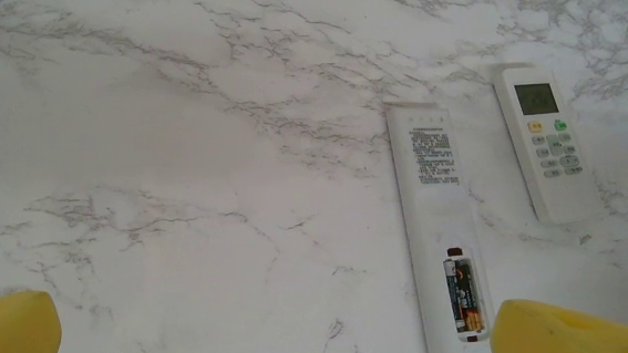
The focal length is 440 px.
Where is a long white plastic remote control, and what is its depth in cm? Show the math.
Position in the image: (541, 125)
Opposite edges: (522, 67), (572, 221)
Span in pixels = sqrt((572 - 522)^2 + (221 - 67)^2) = 162 px
Actual span: about 13.1 cm
Distance from the camera = focal length * actual span / span in pixels = 440 * 13.1 / 162 = 35.6 cm
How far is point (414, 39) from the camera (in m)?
0.360
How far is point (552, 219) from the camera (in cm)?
32.6
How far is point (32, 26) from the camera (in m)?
0.288
